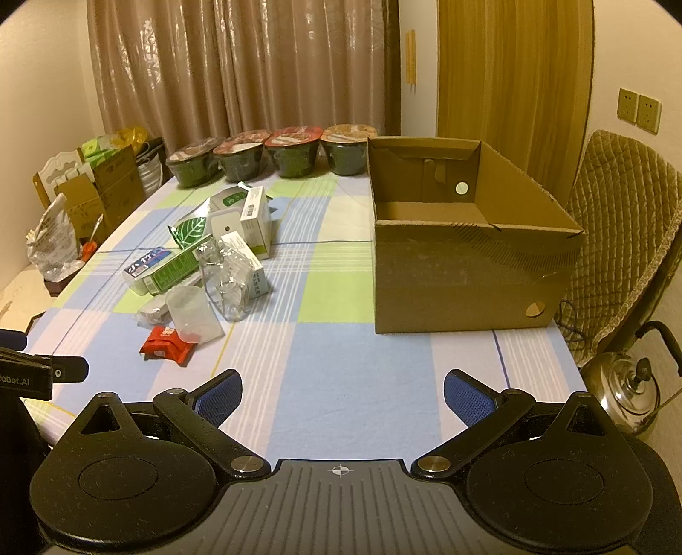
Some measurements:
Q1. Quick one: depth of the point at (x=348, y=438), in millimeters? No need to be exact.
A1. 249 mm.

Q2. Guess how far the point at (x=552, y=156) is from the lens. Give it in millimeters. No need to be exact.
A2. 738 mm.

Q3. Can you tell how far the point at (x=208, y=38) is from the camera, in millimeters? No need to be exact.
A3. 1106 mm.

